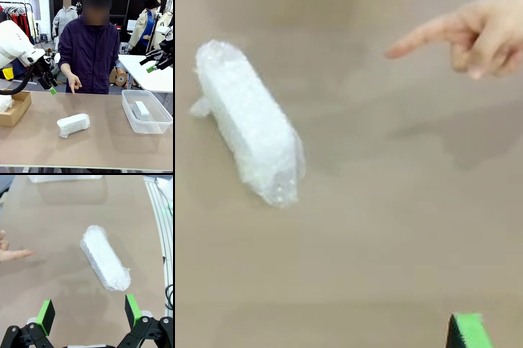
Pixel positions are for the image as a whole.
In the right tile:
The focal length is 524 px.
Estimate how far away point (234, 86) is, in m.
0.561
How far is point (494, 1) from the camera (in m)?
0.482
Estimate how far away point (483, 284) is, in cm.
52.7
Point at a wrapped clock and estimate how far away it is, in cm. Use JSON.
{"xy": [250, 121], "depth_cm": 53.7}
